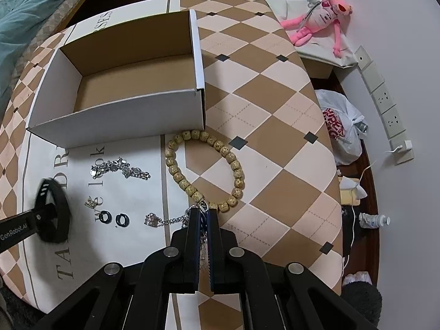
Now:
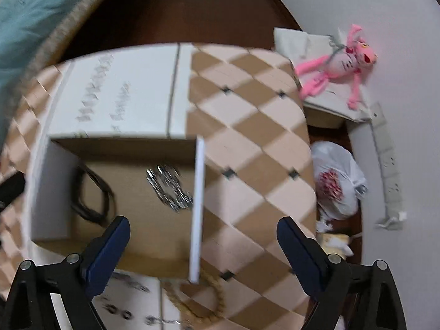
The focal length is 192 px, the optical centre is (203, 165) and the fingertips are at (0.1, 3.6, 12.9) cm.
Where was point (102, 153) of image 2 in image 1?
[104, 68]
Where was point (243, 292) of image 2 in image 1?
[261, 164]
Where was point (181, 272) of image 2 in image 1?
[184, 107]
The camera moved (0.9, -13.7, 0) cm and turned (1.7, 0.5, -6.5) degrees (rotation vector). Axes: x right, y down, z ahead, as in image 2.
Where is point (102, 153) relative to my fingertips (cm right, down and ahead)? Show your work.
In image 1: (104, 68)
Lens distortion: too large to triangulate
Estimated depth ~ 20.3 cm
Right of the camera ~ -11.8 cm
Down from the camera ~ -1.4 cm
From the fingertips = (right, down, depth) - fingertips = (-11.8, -1.4, 20.3) - (0.1, 3.6, 12.9) = (-11.9, -5.0, 7.4) cm
If I closed now, would that point be between the fingertips? no
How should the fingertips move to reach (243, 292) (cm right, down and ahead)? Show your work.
In image 1: (261, 164)
Lens distortion: too large to triangulate
Estimated depth ~ 18.3 cm
Right of the camera ~ 4.7 cm
Down from the camera ~ 14.8 cm
From the fingertips = (right, down, depth) - fingertips = (4.7, 14.8, 18.3) - (0.1, 3.6, 12.9) = (4.6, 11.2, 5.4) cm
If I closed now, would that point be between the fingertips? no
